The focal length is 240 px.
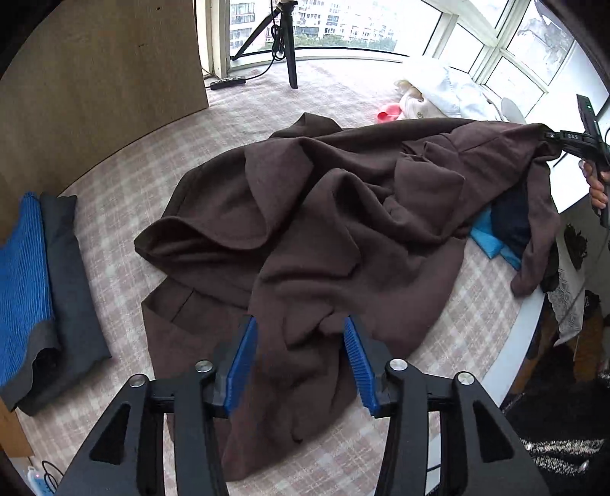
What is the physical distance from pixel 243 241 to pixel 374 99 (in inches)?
17.54

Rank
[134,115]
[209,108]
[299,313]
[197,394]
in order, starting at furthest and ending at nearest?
1. [209,108]
2. [134,115]
3. [299,313]
4. [197,394]

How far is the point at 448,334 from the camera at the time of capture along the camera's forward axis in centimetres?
24.1

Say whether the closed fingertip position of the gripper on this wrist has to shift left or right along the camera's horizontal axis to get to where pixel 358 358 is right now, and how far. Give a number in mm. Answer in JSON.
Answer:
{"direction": "right", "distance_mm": 23}

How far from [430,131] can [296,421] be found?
0.40m

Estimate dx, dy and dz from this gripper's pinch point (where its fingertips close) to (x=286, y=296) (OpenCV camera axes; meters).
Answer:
(-0.011, -0.003, 0.059)

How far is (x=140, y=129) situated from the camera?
0.27m

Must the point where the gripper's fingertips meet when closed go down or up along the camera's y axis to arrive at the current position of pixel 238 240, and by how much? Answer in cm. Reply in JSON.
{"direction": "up", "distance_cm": 5.0}

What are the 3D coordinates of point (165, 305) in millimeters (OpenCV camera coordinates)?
(-133, 47, 203)

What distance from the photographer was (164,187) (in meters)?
0.26

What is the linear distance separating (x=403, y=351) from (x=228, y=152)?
0.907 feet

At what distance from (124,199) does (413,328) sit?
15.03 inches

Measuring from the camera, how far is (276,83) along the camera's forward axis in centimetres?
38.8

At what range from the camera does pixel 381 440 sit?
18.2cm

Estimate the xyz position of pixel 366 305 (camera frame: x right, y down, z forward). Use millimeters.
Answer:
(61, 44, 208)

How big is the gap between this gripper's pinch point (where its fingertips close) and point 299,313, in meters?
0.06

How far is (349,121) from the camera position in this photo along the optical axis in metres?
0.36

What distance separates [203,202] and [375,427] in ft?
0.99

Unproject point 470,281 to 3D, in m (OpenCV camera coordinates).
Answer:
(0.247, 0.035, 0.274)

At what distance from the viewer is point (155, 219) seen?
9.55 inches

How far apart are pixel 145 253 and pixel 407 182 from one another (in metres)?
0.30

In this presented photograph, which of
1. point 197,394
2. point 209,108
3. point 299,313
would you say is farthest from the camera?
point 209,108

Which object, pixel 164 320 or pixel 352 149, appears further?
pixel 352 149

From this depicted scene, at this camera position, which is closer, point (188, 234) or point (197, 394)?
point (197, 394)

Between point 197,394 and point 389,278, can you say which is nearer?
point 197,394

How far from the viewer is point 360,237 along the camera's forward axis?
0.694 feet

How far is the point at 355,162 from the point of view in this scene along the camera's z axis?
0.774ft
